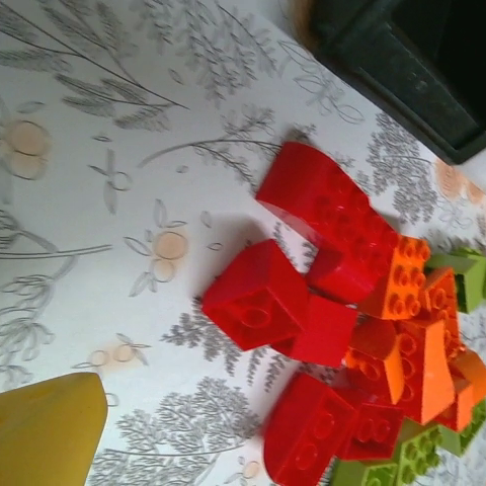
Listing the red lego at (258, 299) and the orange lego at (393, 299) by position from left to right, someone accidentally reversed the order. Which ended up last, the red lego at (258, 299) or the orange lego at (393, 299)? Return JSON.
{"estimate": "the red lego"}
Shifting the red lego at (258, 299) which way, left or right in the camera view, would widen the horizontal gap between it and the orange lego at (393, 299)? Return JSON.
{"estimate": "left"}
